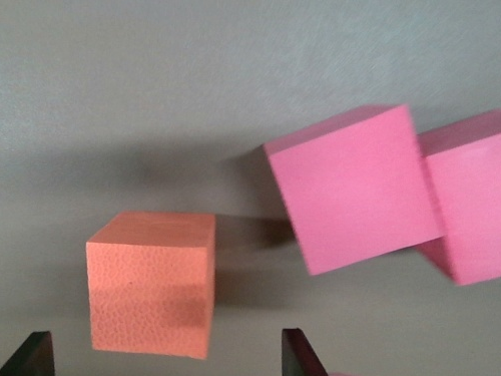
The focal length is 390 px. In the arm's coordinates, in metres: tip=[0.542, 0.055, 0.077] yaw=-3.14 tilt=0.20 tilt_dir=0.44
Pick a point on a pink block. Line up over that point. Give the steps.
Pink block: at (350, 176)
Where the gripper would land: (177, 313)
Offset right in the picture ~ 0.073 m
Offset up in the picture ~ 0.065 m
Picture right, in the arm's axes = (cos(yaw), sin(yaw)) = (cos(-3.14), sin(-3.14)) = (-1.000, -0.002)
Picture up, in the arm's axes = (-sin(yaw), cos(yaw)) = (0.002, -1.000)
Move = offset right * picture right + offset up * picture up = 0.073 * (-1.000, -0.002) + 0.065 * (0.002, -1.000) = (-0.073, -0.065) m
Goal = tip + move = (0.542, 0.055) + (-0.073, -0.065) = (0.469, -0.010) m
Length of the move = sqrt((-0.073)**2 + (-0.065)**2) = 0.098 m
Lined up to begin with (within 0.02 m)? 0.098 >= 0.02, so no
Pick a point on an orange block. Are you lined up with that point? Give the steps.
Orange block: at (149, 260)
Where the gripper would land: (177, 313)
Offset right in the picture ~ -0.012 m
Offset up in the picture ~ 0.025 m
Picture right, in the arm's axes = (cos(yaw), sin(yaw)) = (cos(-3.14), sin(-3.14)) = (-1.000, -0.002)
Picture up, in the arm's axes = (-sin(yaw), cos(yaw)) = (0.002, -1.000)
Move = offset right * picture right + offset up * picture up = -0.012 * (-1.000, -0.002) + 0.025 * (0.002, -1.000) = (0.012, -0.025) m
Goal = tip + move = (0.542, 0.055) + (0.012, -0.025) = (0.554, 0.030) m
Length of the move = sqrt(0.012**2 + (-0.025)**2) = 0.028 m
Lined up (within 0.02 m)? 0.028 >= 0.02, so no
